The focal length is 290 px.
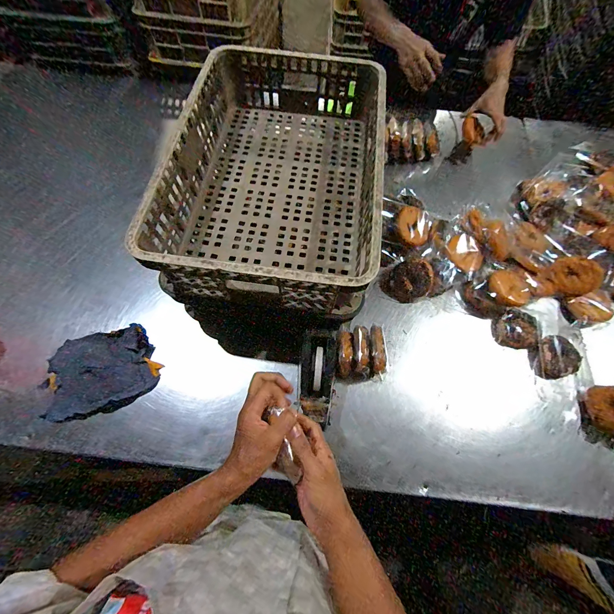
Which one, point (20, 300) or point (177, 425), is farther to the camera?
point (20, 300)

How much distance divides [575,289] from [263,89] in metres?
0.953

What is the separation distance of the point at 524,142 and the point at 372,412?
1.078 meters

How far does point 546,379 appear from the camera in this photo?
64.6 cm

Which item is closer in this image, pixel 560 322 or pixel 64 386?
pixel 64 386

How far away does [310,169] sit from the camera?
0.718 meters

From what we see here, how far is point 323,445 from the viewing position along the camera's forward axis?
0.406 meters

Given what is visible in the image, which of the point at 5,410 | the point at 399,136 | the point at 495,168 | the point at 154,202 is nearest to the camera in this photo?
the point at 154,202

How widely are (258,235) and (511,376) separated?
66.0 cm

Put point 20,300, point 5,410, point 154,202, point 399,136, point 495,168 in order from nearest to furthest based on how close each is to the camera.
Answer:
point 154,202 < point 5,410 < point 20,300 < point 399,136 < point 495,168

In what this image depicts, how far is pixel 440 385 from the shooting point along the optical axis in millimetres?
651

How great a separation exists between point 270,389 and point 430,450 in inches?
16.34

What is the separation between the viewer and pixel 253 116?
78.3 cm

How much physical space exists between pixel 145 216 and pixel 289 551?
0.548 meters

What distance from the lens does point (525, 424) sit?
62.6cm

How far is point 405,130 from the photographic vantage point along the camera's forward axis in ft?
2.766

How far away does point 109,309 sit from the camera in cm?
69.6

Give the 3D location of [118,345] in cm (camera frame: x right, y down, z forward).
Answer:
(-42.4, 8.6, 64.4)

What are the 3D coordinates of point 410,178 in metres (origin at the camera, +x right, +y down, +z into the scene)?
(0.347, -0.428, 0.960)

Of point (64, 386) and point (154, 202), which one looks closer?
point (154, 202)

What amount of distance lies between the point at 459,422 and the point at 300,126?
83.5 cm

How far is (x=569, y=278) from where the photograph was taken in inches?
28.10

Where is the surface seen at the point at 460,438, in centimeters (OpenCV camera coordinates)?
(32.7, 28.0, 61.3)
